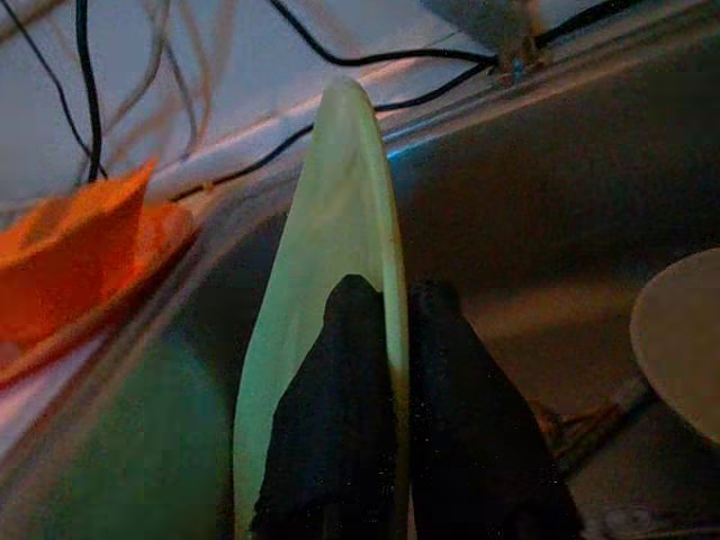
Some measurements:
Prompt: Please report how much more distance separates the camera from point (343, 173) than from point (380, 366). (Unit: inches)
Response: 3 in.

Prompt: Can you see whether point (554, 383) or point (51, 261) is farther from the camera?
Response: Point (554, 383).

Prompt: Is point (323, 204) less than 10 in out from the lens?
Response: Yes.

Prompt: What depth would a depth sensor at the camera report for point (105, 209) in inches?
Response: 11 in.

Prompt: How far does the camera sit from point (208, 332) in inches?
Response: 11 in.

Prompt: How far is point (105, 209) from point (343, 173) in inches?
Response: 7 in.

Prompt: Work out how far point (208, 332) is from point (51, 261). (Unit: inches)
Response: 4 in.

